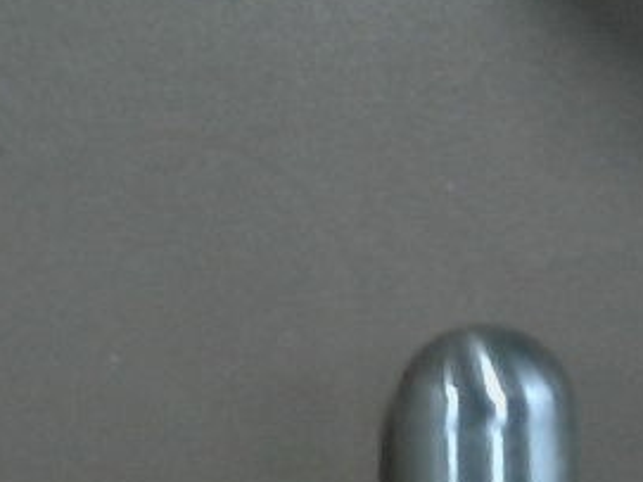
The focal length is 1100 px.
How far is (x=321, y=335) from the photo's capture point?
0.158 meters

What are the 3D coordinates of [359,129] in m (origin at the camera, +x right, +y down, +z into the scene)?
(0.006, -0.016, 0.159)

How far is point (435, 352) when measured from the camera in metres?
0.156

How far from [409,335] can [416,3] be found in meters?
0.049

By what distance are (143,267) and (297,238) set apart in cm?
2.2

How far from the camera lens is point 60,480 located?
6.19 inches

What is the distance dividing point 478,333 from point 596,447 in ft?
0.082

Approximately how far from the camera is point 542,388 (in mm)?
154

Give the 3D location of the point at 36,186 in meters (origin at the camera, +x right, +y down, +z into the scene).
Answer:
(-0.040, -0.008, 0.158)

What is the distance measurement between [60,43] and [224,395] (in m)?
0.055

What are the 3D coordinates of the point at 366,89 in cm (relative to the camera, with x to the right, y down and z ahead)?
(0.7, -2.2, 15.9)

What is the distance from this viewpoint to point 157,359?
0.158 m

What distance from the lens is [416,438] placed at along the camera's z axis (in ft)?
0.502

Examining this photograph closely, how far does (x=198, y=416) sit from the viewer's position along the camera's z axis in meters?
0.158

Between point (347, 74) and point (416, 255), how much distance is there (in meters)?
0.028

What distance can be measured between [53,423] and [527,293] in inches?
2.77

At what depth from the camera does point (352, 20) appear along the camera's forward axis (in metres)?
0.159

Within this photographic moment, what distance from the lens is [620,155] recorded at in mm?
161
